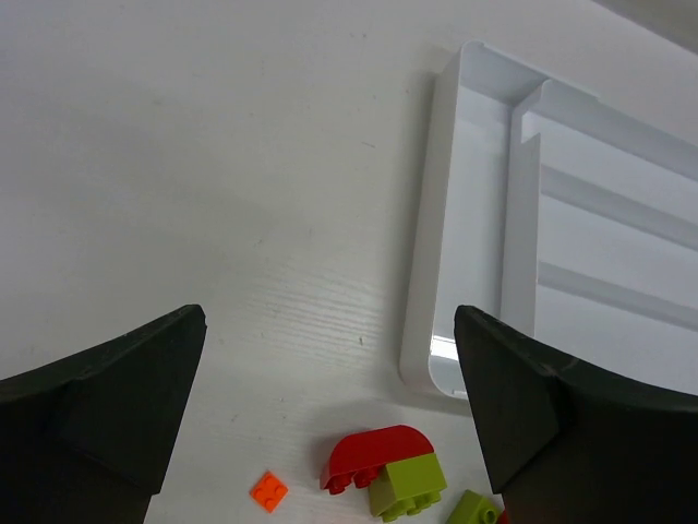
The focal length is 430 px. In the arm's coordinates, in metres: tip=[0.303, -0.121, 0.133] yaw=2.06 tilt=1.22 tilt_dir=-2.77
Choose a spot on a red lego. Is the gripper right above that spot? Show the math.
Red lego: pixel (357, 459)
Where the gripper would land: (279, 353)
Error right in the image ≈ 0.040 m
Error up in the image ≈ -0.059 m
Image right, in the arm's axes = (cos(yaw), sin(yaw)) = (cos(2.06), sin(2.06)) = (-0.470, 0.883)
Image up, in the arm's axes = (-sin(yaw), cos(yaw)) = (-0.883, -0.470)
Move = error right * image right + error up * image up = 0.040 * (-0.470, 0.883) + (-0.059) * (-0.883, -0.470) = (0.033, 0.063) m
New position = tip + move = (0.303, -0.121) + (0.033, 0.063) = (0.336, -0.058) m
Length of the move = sqrt(0.033^2 + 0.063^2) = 0.071 m
Lined up (within 0.02 m)? 0.071 >= 0.02, so no
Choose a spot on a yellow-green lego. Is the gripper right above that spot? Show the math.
Yellow-green lego: pixel (410, 485)
Where the gripper would land: (279, 353)
Error right in the image ≈ 0.067 m
Error up in the image ≈ -0.072 m
Image right, in the arm's axes = (cos(yaw), sin(yaw)) = (cos(2.06), sin(2.06)) = (-0.470, 0.883)
Image up, in the arm's axes = (-sin(yaw), cos(yaw)) = (-0.883, -0.470)
Move = error right * image right + error up * image up = 0.067 * (-0.470, 0.883) + (-0.072) * (-0.883, -0.470) = (0.032, 0.093) m
New position = tip + move = (0.303, -0.121) + (0.032, 0.093) = (0.335, -0.028) m
Length of the move = sqrt(0.032^2 + 0.093^2) = 0.098 m
Lined up (within 0.02 m)? 0.098 >= 0.02, so no
